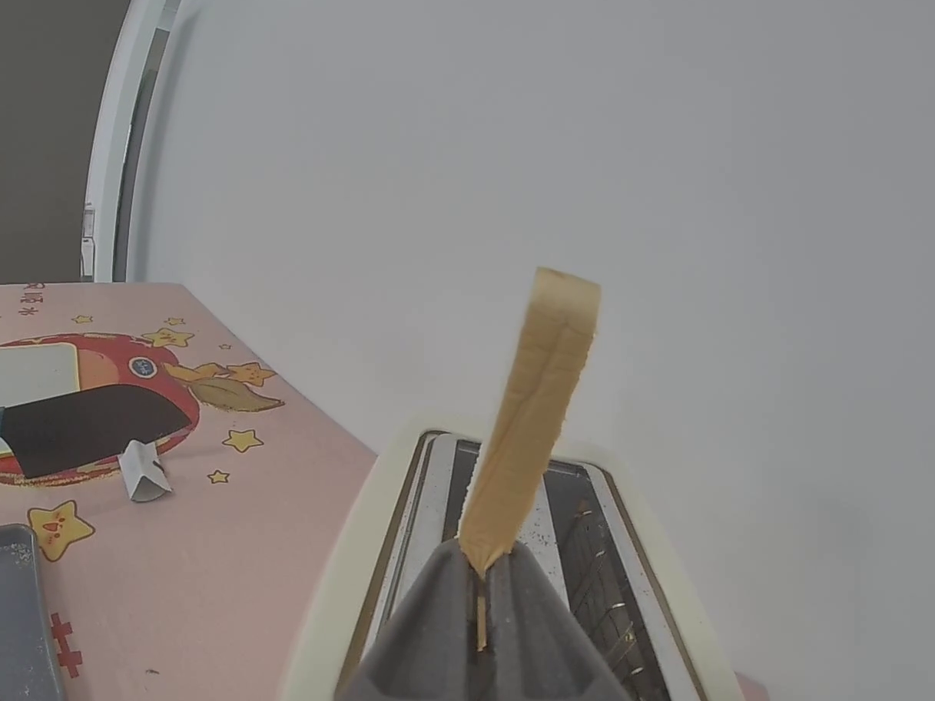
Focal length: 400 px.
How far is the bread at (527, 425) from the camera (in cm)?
6.9
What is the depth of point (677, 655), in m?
0.09
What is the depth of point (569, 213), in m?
0.29
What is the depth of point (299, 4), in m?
0.49
